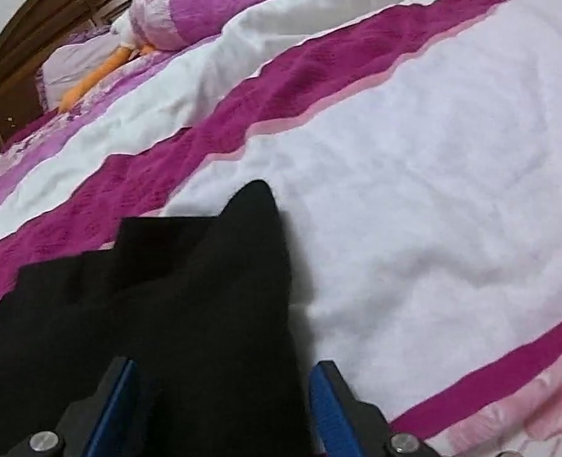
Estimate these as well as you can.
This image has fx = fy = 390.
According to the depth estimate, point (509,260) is 12.8 centimetres from the camera.
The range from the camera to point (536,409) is 8.9 centimetres.
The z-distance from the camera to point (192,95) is 42.5 centimetres.
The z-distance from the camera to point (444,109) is 20.3 centimetres.
